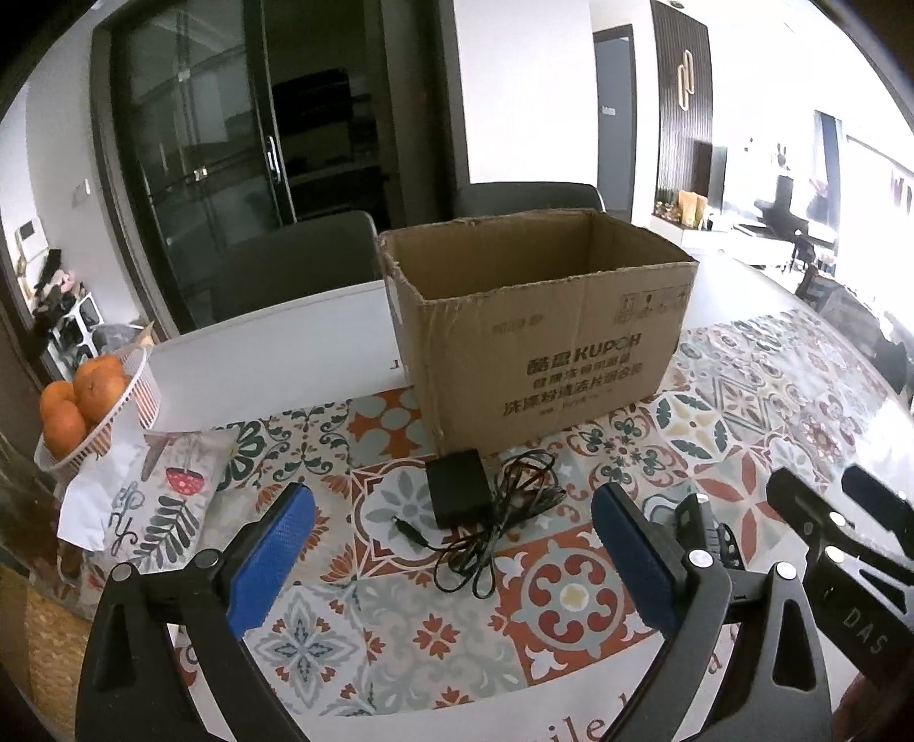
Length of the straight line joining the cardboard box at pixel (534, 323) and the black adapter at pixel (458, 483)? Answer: Around 4.7 in, point to point.
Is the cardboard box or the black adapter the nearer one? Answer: The cardboard box is closer.
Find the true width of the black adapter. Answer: It's about 1.6 in across.
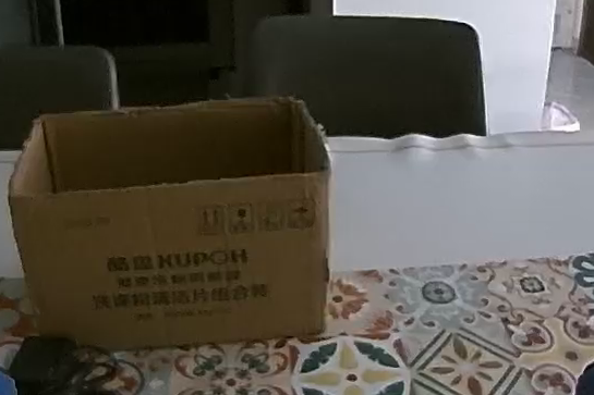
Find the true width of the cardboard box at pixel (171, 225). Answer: It's about 8.8 in across.
